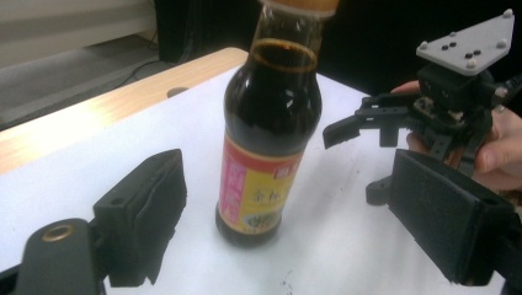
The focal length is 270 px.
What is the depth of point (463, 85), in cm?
19.5
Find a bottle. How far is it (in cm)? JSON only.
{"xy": [271, 123], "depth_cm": 15.7}
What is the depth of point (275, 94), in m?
0.151
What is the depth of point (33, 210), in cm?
25.7
